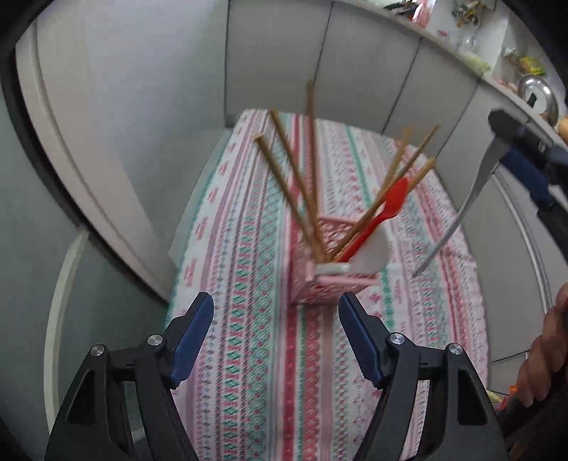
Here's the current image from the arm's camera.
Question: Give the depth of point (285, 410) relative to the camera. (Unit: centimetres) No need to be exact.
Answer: around 20 cm

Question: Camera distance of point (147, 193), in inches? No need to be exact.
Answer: around 18 in

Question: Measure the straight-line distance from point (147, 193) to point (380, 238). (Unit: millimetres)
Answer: around 499 mm

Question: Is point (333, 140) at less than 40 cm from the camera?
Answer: no

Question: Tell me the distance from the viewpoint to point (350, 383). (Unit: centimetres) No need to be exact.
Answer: around 23 cm

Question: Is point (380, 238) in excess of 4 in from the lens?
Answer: yes

